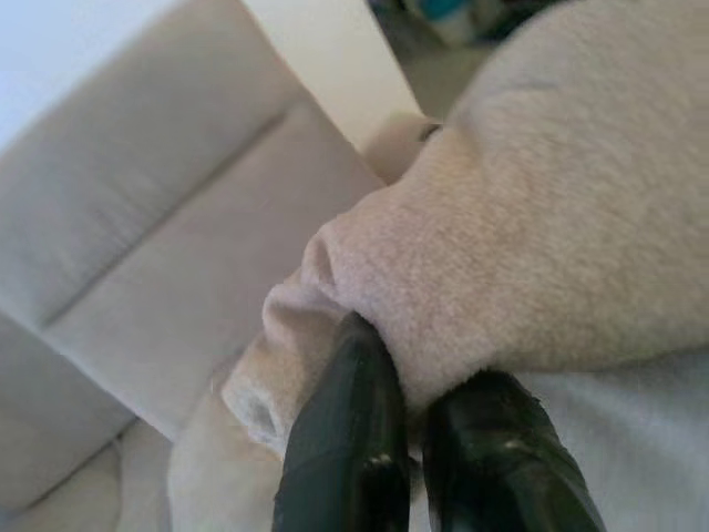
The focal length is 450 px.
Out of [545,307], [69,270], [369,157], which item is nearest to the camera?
[545,307]

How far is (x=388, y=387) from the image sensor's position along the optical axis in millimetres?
60

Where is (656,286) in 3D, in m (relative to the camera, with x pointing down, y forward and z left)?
(0.002, 0.060, -0.040)

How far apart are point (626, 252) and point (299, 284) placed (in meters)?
0.073

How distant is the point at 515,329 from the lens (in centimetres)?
6.2

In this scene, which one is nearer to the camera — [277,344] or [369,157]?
[277,344]

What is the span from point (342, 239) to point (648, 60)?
0.183 ft

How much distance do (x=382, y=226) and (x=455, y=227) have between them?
0.013 meters

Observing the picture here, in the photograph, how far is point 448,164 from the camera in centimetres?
7.5

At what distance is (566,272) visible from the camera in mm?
61

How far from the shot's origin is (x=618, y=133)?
6.5cm

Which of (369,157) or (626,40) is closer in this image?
(626,40)

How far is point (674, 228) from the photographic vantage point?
60mm

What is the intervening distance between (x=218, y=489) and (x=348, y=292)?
0.623 meters

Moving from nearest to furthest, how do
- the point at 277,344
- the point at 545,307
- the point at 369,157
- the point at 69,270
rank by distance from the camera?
the point at 545,307 < the point at 277,344 < the point at 69,270 < the point at 369,157

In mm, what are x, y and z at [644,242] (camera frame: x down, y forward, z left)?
(-4, 61, -39)

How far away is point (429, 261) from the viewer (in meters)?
0.067

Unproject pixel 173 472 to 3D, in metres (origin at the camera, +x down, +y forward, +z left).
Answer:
(0.312, 0.692, 0.277)

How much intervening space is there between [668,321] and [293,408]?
70mm

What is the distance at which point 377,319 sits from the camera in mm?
69

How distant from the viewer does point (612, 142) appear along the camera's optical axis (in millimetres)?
65

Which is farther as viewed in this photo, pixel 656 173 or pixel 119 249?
pixel 119 249
